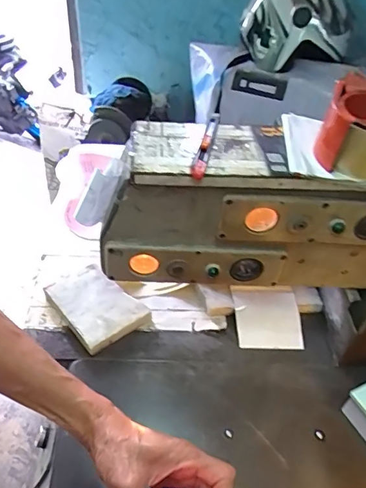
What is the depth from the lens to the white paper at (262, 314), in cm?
67.7
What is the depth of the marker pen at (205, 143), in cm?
49.1
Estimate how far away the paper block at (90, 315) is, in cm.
68.0
